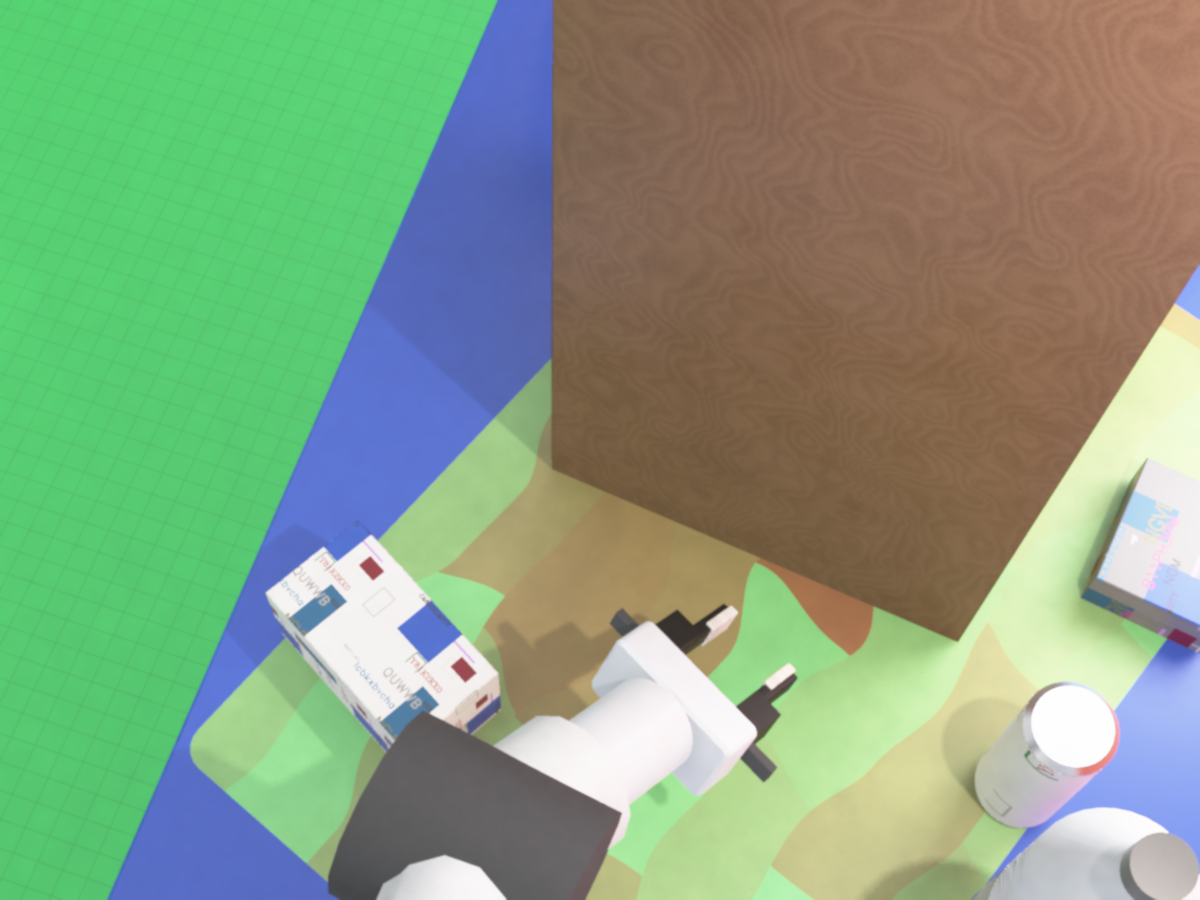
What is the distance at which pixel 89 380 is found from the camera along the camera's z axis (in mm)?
2113

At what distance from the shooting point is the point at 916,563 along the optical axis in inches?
43.09

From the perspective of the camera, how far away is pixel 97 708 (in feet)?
6.422

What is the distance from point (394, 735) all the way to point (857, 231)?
1.380ft

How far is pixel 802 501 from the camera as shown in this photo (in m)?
1.088

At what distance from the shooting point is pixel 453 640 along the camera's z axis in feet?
3.552

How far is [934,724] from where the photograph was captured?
1148 mm

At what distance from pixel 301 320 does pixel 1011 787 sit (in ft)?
4.193

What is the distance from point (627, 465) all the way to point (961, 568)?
215 mm

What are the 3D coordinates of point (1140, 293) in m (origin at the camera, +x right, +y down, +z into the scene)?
(0.223, -0.065, 0.769)

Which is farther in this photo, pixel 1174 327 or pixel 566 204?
pixel 1174 327

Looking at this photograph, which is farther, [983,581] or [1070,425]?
[983,581]

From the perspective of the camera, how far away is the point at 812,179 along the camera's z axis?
0.800 metres

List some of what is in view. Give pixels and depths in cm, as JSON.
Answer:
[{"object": "box", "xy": [382, 640], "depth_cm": 108.1}]

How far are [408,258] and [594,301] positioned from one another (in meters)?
0.321

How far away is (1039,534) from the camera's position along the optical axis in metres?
1.201

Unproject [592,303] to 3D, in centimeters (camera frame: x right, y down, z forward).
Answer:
(-0.4, -7.8, 98.6)

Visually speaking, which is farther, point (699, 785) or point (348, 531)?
point (348, 531)
